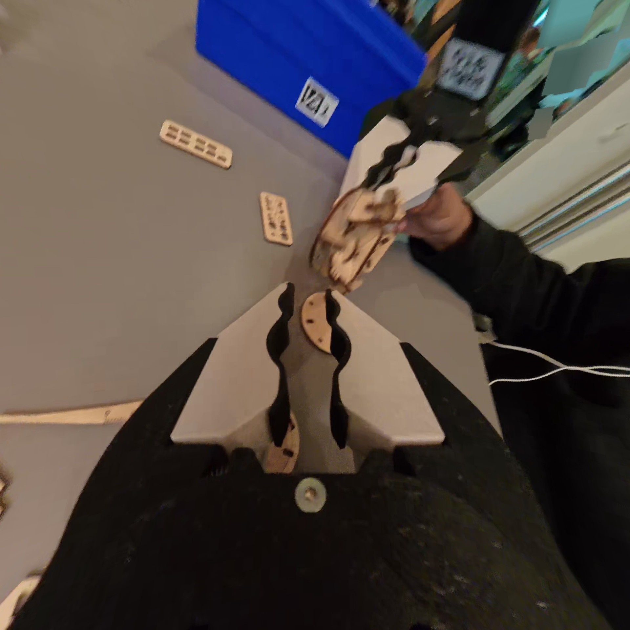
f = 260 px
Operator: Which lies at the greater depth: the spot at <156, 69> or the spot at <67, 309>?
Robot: spot at <156, 69>
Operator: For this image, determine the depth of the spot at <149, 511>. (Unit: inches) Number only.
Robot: 1.9
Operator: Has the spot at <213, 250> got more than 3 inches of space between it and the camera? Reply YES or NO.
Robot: YES
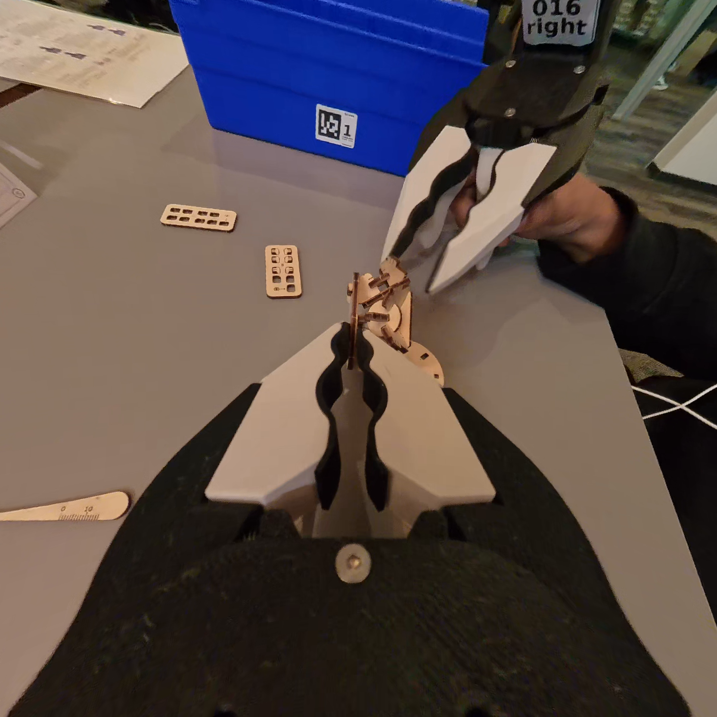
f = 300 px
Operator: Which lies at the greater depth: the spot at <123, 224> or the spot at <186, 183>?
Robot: spot at <186, 183>
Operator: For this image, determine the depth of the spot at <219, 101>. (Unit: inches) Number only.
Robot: 11.6
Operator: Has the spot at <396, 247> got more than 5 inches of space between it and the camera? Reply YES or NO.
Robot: YES
